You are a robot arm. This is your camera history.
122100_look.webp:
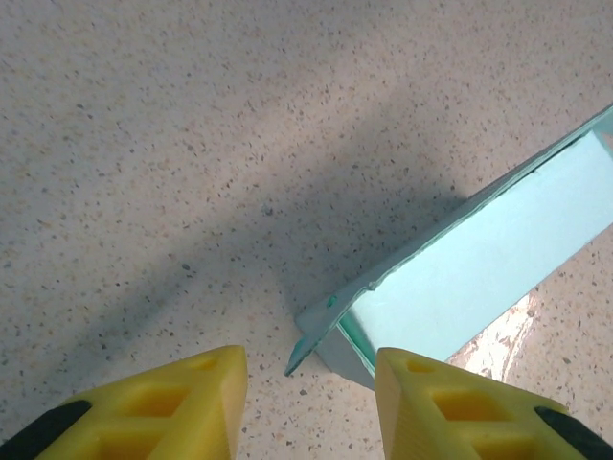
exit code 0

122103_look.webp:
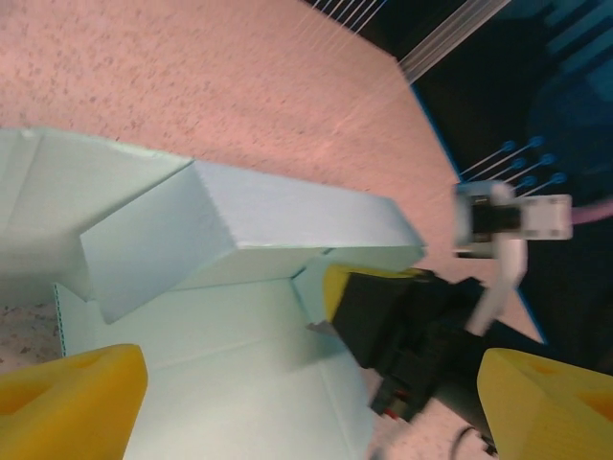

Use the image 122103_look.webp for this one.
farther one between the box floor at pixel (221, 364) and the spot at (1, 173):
the box floor at pixel (221, 364)
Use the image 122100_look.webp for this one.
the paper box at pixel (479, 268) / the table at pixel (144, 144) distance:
227 mm
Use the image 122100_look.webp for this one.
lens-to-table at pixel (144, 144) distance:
259 mm
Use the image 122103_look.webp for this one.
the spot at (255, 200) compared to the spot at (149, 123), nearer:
the spot at (255, 200)
